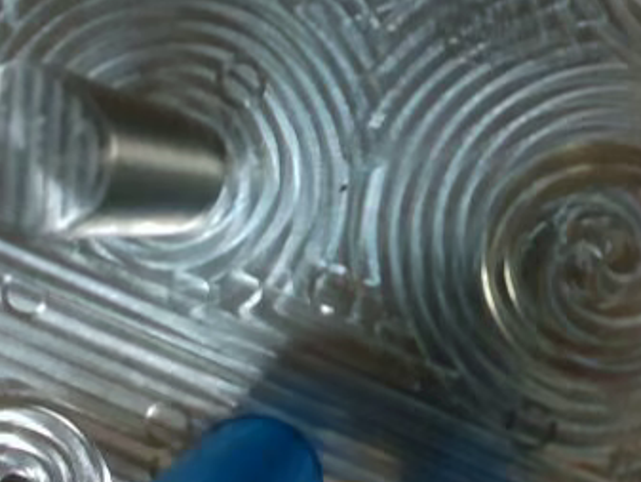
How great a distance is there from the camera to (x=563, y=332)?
14.9 cm

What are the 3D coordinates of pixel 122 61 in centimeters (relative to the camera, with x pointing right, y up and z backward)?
(-2.5, 2.3, -15.1)

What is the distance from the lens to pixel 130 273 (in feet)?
0.50

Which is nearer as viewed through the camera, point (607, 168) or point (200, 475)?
point (200, 475)

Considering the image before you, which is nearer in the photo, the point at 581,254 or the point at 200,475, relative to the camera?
the point at 200,475

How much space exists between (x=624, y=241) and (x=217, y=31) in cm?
5.8

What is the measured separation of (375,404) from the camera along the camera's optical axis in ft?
0.49

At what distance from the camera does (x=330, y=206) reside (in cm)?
15.0

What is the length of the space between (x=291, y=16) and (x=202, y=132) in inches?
0.74

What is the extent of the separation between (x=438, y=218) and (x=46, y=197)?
2.11 inches

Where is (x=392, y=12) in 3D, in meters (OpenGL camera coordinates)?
(0.009, 0.029, -0.149)

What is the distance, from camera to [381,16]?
0.15 metres

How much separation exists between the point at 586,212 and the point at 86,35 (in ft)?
0.22

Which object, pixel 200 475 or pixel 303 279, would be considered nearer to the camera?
pixel 200 475

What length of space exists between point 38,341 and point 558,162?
71mm

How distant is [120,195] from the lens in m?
0.12

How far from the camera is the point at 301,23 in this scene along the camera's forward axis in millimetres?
150

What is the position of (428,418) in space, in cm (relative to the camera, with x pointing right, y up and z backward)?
(1.4, -2.3, -15.0)

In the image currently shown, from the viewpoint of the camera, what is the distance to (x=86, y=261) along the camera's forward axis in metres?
0.15

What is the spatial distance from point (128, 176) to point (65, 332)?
42 millimetres

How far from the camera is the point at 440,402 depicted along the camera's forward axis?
0.15 metres
